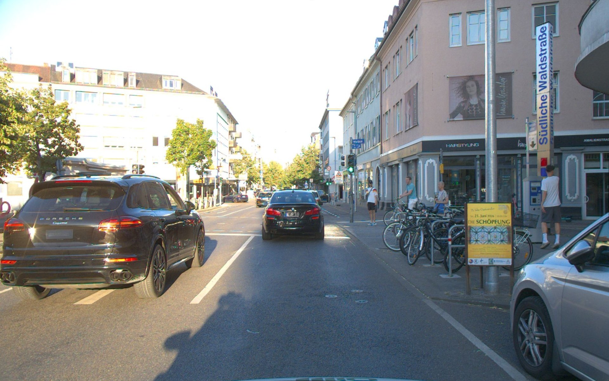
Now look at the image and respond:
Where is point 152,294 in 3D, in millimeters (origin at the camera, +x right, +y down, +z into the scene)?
(-2098, 1360, 6856)

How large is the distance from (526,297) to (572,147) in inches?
875

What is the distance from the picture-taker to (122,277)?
249 inches

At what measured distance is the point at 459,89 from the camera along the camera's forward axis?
2559 cm

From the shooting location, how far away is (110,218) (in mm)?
6389

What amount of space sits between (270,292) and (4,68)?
1766 centimetres

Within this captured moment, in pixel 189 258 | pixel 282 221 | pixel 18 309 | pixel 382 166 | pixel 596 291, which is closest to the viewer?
pixel 596 291

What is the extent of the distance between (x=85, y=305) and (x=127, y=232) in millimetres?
1126

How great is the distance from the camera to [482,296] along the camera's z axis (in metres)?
7.11

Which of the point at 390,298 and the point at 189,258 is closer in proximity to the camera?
the point at 390,298

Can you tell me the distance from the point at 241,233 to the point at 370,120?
28.2 meters

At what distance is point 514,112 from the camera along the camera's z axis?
24.8 m

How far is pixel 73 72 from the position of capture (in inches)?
3142

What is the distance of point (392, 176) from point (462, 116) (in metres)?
11.0

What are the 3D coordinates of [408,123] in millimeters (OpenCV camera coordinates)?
(5701, -3494, 29408)

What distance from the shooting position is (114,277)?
6.02 metres

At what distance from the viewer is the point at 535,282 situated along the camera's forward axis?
426 cm

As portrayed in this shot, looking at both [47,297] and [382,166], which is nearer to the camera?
[47,297]

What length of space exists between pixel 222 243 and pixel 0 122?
40.9 feet

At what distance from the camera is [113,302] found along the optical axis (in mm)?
6980

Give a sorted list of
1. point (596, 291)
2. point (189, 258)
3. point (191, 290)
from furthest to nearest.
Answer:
point (189, 258), point (191, 290), point (596, 291)

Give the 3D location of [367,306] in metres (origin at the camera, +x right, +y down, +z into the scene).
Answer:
(0.77, 1.50, 6.78)

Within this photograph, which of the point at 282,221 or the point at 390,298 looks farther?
the point at 282,221
